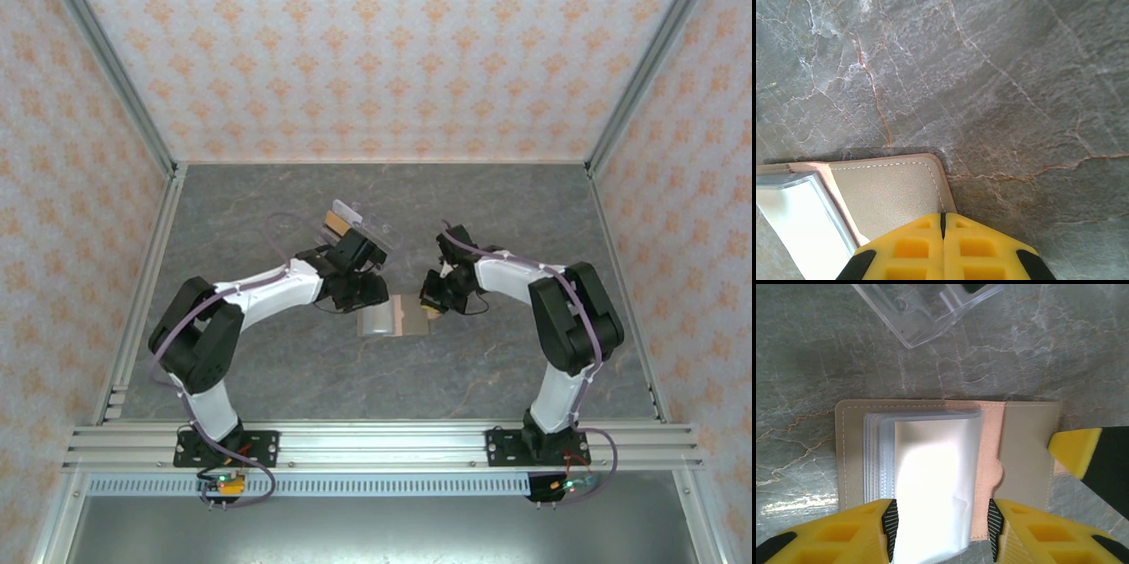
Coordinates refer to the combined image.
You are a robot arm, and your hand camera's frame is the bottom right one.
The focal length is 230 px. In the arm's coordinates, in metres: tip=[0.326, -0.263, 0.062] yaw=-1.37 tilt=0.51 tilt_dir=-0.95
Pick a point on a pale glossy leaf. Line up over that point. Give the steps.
Pale glossy leaf: at (930, 488)
Spot straight below the gripper: (912, 473)
Error right in the picture ≈ 0.011 m
Error up in the picture ≈ -0.012 m
Picture right, in the arm's axes = (cos(yaw), sin(yaw)) = (cos(-1.37), sin(-1.37)) = (0.199, -0.980)
Picture up, in the arm's axes = (-sin(yaw), cos(yaw)) = (0.980, 0.199)
Move = error right × picture right + error up × picture up = 0.011 × (0.199, -0.980) + (-0.012) × (0.980, 0.199) = (-0.010, -0.013) m
Goal = tip + move = (0.326, -0.263) + (-0.010, -0.013) = (0.316, -0.276) m
Distance to move = √((-0.010)² + (-0.013)²) = 0.016 m
Lined up before moving (within 0.02 m)? 0.016 < 0.02, so yes
